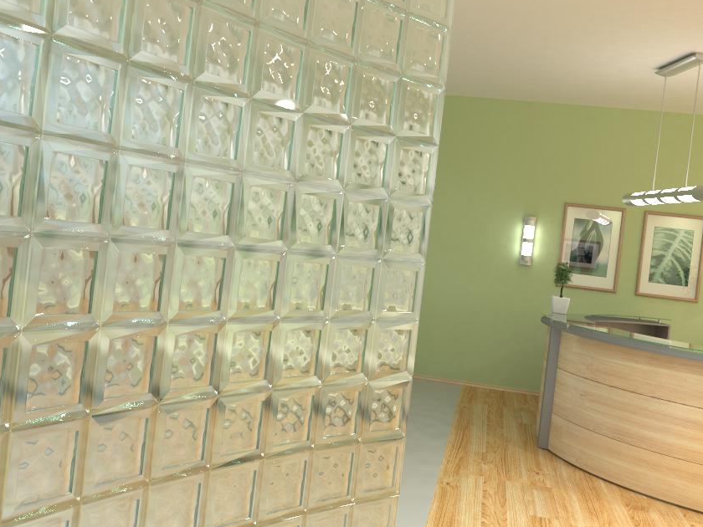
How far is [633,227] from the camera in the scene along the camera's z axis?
8.62 meters

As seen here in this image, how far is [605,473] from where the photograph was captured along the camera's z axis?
5.71 metres

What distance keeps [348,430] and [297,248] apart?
64 centimetres

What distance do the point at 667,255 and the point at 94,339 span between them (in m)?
8.09

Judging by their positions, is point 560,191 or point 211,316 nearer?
point 211,316

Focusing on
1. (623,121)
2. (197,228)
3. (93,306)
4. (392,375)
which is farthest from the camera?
(623,121)

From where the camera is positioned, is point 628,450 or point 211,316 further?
point 628,450

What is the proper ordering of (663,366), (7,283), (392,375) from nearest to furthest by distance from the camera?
1. (7,283)
2. (392,375)
3. (663,366)

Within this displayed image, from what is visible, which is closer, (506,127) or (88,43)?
(88,43)

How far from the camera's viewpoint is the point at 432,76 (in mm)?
2464

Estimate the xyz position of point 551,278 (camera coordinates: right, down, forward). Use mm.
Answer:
(2391, 174, 8813)

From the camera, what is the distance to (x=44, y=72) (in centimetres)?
148

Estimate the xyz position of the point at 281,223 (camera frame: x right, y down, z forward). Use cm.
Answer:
(-20, -11, 211)

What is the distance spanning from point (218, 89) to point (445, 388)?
7.23 m

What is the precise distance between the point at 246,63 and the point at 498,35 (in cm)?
480

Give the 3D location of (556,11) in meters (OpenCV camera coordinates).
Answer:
(1.53, -1.89, 5.48)

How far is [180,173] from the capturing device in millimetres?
1816

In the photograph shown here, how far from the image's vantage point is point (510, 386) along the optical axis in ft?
29.3

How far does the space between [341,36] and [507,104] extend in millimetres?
7059

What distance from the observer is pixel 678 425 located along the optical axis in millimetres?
5290

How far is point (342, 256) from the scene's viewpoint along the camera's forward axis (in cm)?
229

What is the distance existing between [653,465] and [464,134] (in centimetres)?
478

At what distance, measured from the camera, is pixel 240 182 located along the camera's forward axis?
197 centimetres
